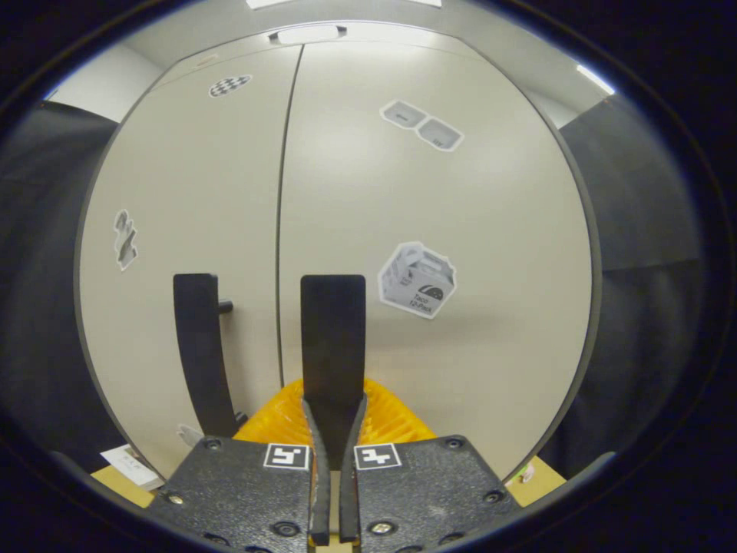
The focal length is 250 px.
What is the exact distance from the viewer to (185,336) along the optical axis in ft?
0.333

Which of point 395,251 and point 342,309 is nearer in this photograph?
point 342,309

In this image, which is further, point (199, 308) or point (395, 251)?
point (395, 251)

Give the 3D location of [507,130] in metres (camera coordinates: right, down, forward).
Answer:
(0.129, -0.143, 0.154)

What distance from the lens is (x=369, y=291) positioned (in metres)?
0.147

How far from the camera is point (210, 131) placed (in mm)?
144

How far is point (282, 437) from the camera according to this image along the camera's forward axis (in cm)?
7.0

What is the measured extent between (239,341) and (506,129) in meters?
0.290

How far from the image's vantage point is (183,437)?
13.9 cm

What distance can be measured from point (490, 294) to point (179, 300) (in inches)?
7.36

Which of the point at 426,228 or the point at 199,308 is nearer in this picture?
the point at 199,308

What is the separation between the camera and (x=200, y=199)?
14.3 cm

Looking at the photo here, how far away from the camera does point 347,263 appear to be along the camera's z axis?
147 mm

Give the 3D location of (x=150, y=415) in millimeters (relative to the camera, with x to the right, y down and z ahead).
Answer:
(-213, 163, 134)

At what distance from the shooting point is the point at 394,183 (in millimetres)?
149

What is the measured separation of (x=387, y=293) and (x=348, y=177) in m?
0.087

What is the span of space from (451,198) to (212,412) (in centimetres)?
21.8

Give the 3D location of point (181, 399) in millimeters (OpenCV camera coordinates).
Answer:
(-154, 121, 138)

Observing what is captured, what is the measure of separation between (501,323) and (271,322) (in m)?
0.155

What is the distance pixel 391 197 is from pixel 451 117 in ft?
0.345

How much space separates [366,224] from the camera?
14.8cm
